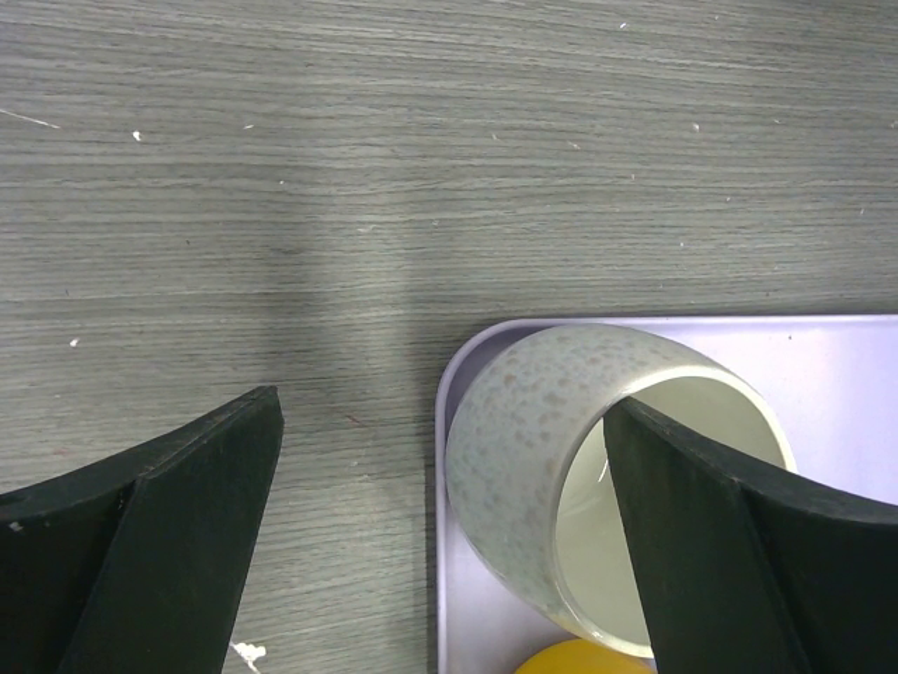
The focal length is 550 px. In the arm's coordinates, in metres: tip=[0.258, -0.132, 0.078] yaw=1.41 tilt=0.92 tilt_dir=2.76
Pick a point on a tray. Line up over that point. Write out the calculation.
Tray: pixel (815, 365)
Going straight down, the gripper lands at: (396, 384)
Error right in the image ≈ 0.203 m
Error up in the image ≈ 0.006 m
Image right, in the arm's axes = (cos(yaw), sin(yaw)) = (cos(1.41), sin(1.41)) = (0.160, 0.987)
Image up, in the arm's axes = (-sin(yaw), cos(yaw)) = (-0.987, 0.160)
Move = error right * image right + error up * image up = 0.203 * (0.160, 0.987) + 0.006 * (-0.987, 0.160) = (0.027, 0.201) m
New position = tip + move = (0.258, -0.132) + (0.027, 0.201) = (0.285, 0.069) m
Length of the move = sqrt(0.027^2 + 0.201^2) = 0.203 m
Lined up before the move (within 0.02 m)? 0.203 >= 0.02, so no
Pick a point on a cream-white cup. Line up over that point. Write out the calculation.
Cream-white cup: pixel (528, 476)
Going straight down, the gripper lands at: (396, 384)
Error right in the image ≈ 0.019 m
Error up in the image ≈ -0.018 m
Image right, in the arm's axes = (cos(yaw), sin(yaw)) = (cos(1.41), sin(1.41)) = (0.160, 0.987)
Image up, in the arm's axes = (-sin(yaw), cos(yaw)) = (-0.987, 0.160)
Move = error right * image right + error up * image up = 0.019 * (0.160, 0.987) + (-0.018) * (-0.987, 0.160) = (0.021, 0.016) m
New position = tip + move = (0.258, -0.132) + (0.021, 0.016) = (0.279, -0.116) m
Length of the move = sqrt(0.021^2 + 0.016^2) = 0.026 m
Lined up before the move (within 0.02 m)? 0.026 >= 0.02, so no
